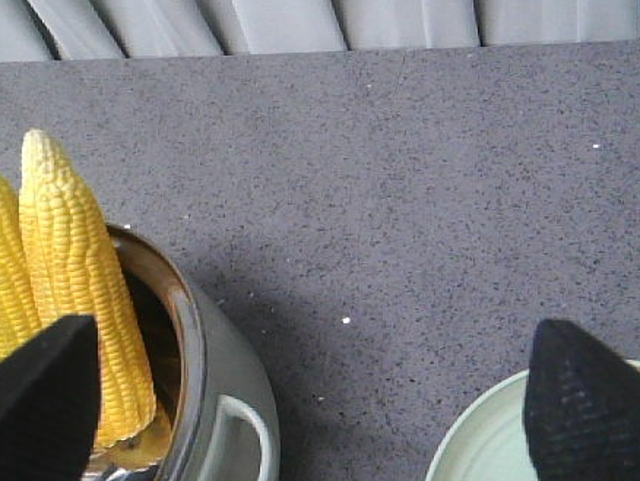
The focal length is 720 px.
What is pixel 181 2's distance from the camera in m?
0.668

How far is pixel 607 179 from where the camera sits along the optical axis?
526 mm

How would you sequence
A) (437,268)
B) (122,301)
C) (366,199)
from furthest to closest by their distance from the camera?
(366,199), (437,268), (122,301)

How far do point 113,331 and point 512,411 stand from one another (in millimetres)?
229

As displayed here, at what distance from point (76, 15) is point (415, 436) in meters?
0.536

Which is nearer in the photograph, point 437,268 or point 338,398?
point 338,398

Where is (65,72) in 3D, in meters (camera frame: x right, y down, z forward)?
(-0.282, -0.186, 0.794)

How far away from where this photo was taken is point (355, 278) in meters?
0.534

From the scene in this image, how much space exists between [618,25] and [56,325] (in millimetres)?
574

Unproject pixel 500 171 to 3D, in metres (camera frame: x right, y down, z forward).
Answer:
(0.139, -0.053, 0.557)

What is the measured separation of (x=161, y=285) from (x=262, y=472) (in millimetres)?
119

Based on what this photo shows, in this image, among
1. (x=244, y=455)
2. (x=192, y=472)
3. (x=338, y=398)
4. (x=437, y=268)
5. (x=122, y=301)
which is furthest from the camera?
(x=437, y=268)

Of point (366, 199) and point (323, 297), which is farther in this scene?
point (366, 199)

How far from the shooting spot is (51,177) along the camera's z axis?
383mm

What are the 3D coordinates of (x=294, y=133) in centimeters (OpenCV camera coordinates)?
(-2.3, -9.5, 64.1)

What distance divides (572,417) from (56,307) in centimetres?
34.5

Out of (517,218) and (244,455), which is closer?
(244,455)

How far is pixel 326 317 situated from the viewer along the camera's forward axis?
0.521 meters

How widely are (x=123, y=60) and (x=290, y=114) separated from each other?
0.235 meters

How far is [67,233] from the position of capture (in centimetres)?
38.3

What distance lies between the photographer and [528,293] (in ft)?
1.606

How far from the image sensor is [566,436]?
0.105m

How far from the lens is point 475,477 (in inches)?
16.43
